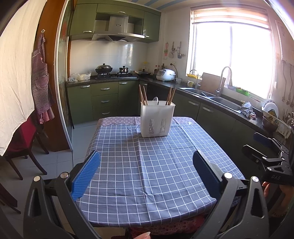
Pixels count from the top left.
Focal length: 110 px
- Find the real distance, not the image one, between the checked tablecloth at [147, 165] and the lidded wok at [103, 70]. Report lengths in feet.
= 6.0
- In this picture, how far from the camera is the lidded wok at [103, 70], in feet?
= 5.5
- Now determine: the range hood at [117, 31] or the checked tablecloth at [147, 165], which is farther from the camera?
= range hood
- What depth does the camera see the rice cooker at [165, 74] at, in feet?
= 5.6
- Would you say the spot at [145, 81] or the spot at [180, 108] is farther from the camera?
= spot at [145, 81]
